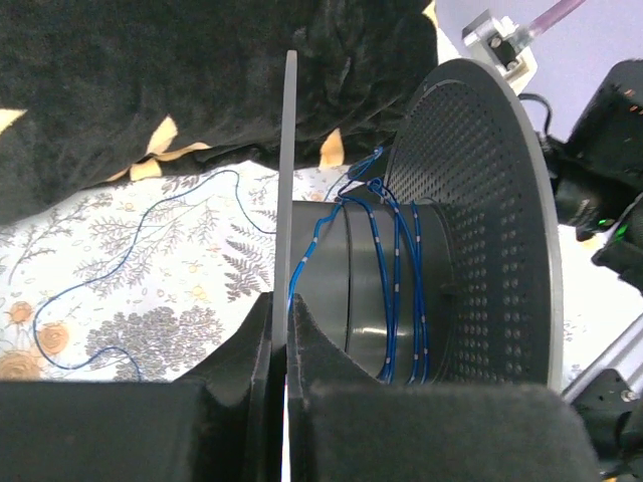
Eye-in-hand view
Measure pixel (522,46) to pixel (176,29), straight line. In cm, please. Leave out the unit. 25.1
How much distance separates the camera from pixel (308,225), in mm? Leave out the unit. 168
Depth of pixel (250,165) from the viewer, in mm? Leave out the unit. 515
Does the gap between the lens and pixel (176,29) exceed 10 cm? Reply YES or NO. YES.
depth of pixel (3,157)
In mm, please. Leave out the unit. 315
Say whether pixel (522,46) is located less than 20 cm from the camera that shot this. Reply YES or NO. NO.
